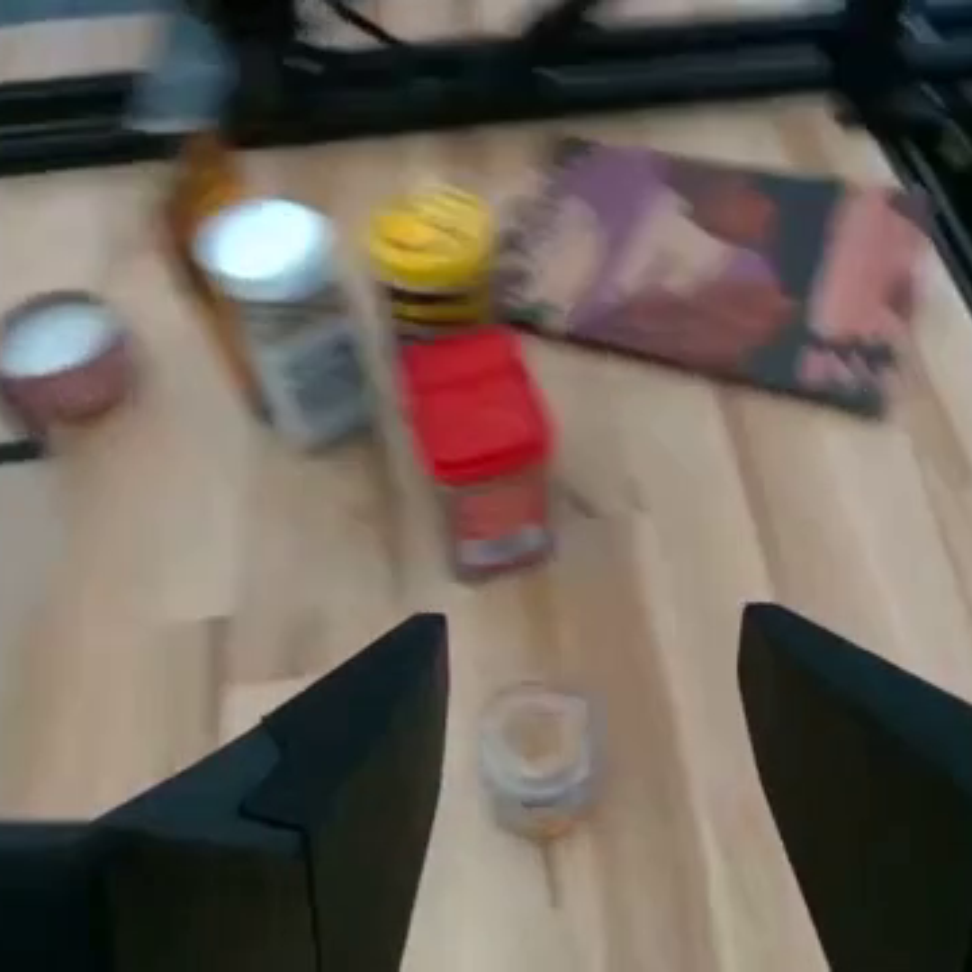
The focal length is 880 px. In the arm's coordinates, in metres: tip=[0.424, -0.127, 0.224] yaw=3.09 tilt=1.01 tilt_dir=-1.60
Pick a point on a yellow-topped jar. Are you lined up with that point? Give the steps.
Yellow-topped jar: at (433, 228)
Where the gripper would land if lowered vertically: (583, 969)
Offset right in the image ≈ -0.050 m
Offset up in the image ≈ 0.227 m
Image right, in the arm's axes = (cos(yaw), sin(yaw)) = (cos(3.09), sin(3.09)) = (-0.999, 0.052)
Image up, in the arm's axes = (-sin(yaw), cos(yaw)) = (-0.052, -0.999)
Move = offset right × image right + offset up × image up = -0.050 × (-0.999, 0.052) + 0.227 × (-0.052, -0.999) = (0.038, -0.229) m
Target = tip + move = (0.424, -0.127) + (0.038, -0.229) = (0.462, -0.356) m
Distance to move = √(0.038² + (-0.229)²) = 0.232 m
Lined up (within 0.02 m)? 0.232 ≥ 0.02, so no
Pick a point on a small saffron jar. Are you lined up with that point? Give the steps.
Small saffron jar: at (476, 409)
Where the gripper would land if lowered vertically: (583, 969)
Offset right in the image ≈ -0.034 m
Offset up in the image ≈ 0.164 m
Image right, in the arm's axes = (cos(yaw), sin(yaw)) = (cos(3.09), sin(3.09)) = (-0.999, 0.052)
Image up, in the arm's axes = (-sin(yaw), cos(yaw)) = (-0.052, -0.999)
Move = offset right × image right + offset up × image up = -0.034 × (-0.999, 0.052) + 0.164 × (-0.052, -0.999) = (0.025, -0.166) m
Target = tip + move = (0.424, -0.127) + (0.025, -0.166) = (0.449, -0.293) m
Distance to move = √(0.025² + (-0.166)²) = 0.168 m
Lined up (within 0.02 m)? 0.168 ≥ 0.02, so no
